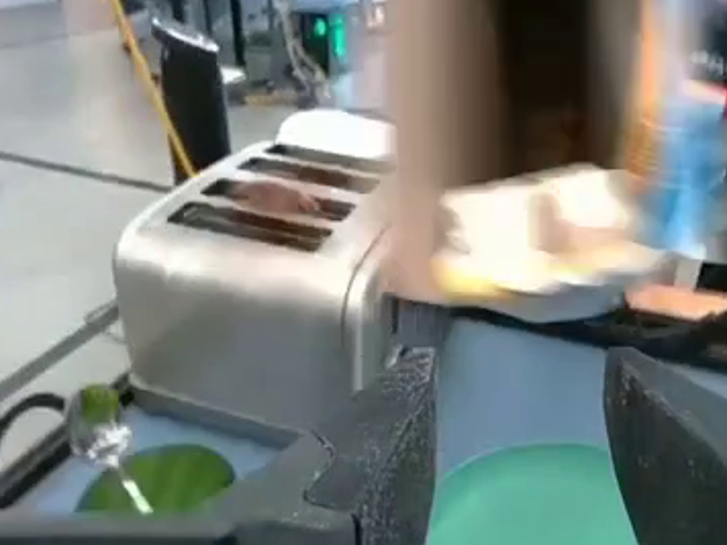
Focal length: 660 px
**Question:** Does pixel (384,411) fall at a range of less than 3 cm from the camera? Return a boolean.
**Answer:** false

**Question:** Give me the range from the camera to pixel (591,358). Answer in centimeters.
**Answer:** The depth is 70.7 cm.

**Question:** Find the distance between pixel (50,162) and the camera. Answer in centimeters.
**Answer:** Looks like 360.9 cm.

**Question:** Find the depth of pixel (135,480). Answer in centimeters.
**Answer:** Roughly 44.2 cm from the viewpoint.

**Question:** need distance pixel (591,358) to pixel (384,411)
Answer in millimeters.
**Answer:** Estimated: 681 mm.

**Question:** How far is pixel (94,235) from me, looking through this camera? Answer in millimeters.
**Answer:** 2954 mm.

